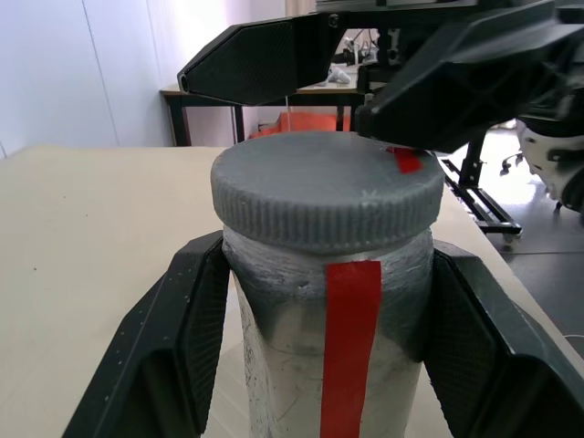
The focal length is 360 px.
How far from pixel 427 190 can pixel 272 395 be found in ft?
0.19

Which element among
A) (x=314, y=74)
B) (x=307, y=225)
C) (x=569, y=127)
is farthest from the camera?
(x=569, y=127)

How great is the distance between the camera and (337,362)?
71 mm

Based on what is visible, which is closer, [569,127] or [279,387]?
[279,387]

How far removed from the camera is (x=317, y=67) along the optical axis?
0.446ft

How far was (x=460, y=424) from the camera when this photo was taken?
68 mm

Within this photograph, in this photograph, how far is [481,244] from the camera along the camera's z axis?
1.315ft

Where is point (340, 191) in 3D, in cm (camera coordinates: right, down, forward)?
(0.8, -0.4, 6.3)

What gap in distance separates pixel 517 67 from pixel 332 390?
7.5 cm

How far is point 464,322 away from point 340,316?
2.3 centimetres

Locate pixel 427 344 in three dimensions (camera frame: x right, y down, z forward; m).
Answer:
(0.030, 0.030, 0.083)

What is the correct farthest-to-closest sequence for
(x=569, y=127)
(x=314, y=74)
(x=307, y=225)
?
(x=569, y=127) > (x=314, y=74) > (x=307, y=225)

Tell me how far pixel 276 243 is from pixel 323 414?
42 millimetres

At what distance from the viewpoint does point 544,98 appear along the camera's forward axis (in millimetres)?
82

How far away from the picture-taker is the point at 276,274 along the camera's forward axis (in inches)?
2.68

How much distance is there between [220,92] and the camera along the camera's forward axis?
121mm

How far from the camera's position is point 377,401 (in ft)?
0.26

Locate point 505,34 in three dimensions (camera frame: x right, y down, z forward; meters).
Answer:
(0.043, -0.037, 0.074)

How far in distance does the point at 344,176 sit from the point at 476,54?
35 mm

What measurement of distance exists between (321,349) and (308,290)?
0.044ft

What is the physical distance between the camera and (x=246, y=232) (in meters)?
0.07

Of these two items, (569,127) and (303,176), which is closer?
(303,176)

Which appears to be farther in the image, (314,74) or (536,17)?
(314,74)
